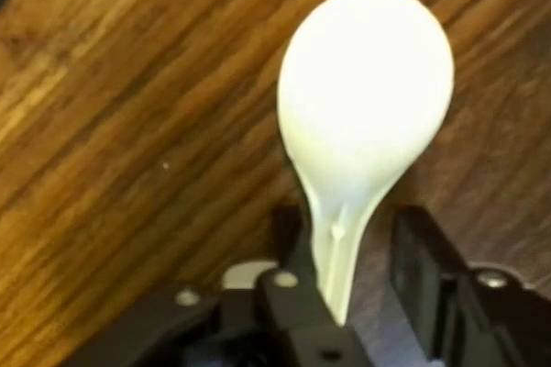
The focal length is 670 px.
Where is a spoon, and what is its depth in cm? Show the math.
Pixel: (366, 85)
Endpoints: (277, 112), (404, 174)
Span in pixels = √((404 - 277)² + (174 - 112)²) = 141 px
Real span ≈ 3.1 cm
Distance from the camera = focal length × real span / span in pixels = 670 × 3.1 / 141 = 14.7 cm
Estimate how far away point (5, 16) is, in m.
0.141
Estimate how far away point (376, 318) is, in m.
0.187
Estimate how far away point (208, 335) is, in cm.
11.7
